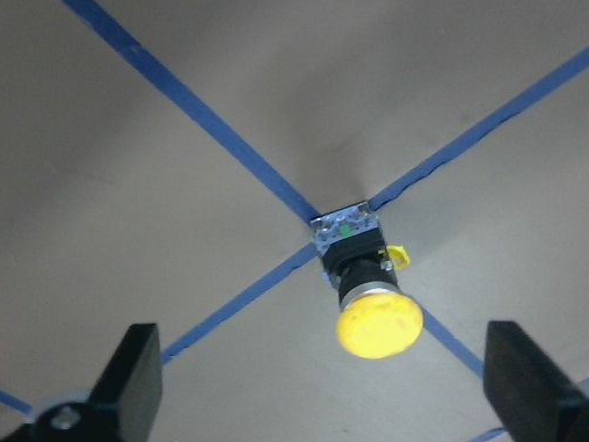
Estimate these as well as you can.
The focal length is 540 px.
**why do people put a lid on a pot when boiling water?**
It traps the heat, so the water boils sooner.

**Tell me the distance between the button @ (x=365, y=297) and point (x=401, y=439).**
~9.6 inches

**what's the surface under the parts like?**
plain grey surface with blue tape lines

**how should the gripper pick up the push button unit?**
Grip it by the sides of its dark body so the cap doesn't get pressed.

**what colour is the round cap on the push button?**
yellow

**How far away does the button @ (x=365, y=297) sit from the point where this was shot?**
Somewhere near 9.2 inches.

